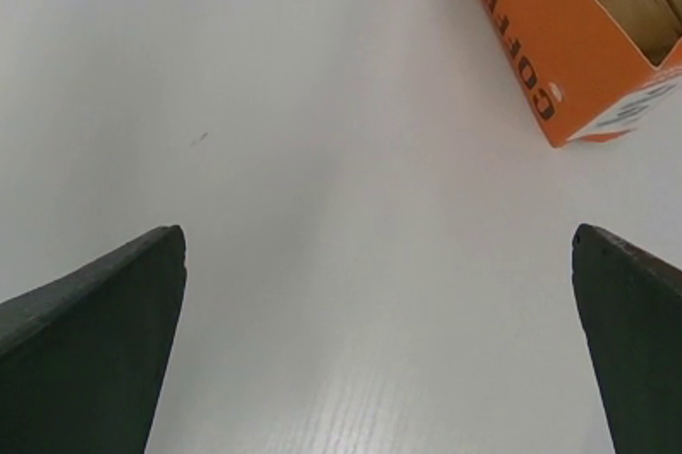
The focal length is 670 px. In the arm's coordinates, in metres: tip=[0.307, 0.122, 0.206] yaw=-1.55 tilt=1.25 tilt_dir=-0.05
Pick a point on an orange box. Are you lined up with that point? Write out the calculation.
Orange box: pixel (560, 74)
Going straight down, the gripper lands at: (295, 331)
Gap right in the image ≈ 0.118 m
Gap up in the image ≈ 0.119 m
Image right, in the arm's axes = (cos(yaw), sin(yaw)) = (cos(-1.55), sin(-1.55)) = (0.021, -1.000)
Image up, in the arm's axes = (-sin(yaw), cos(yaw)) = (1.000, 0.021)
Move = gap right * image right + gap up * image up = 0.118 * (0.021, -1.000) + 0.119 * (1.000, 0.021) = (0.121, -0.116) m
Target = tip + move = (0.307, 0.122) + (0.121, -0.116) = (0.428, 0.006) m
Distance to move = sqrt(0.121^2 + (-0.116)^2) = 0.168 m
Lined up (within 0.02 m)? 0.168 >= 0.02, so no
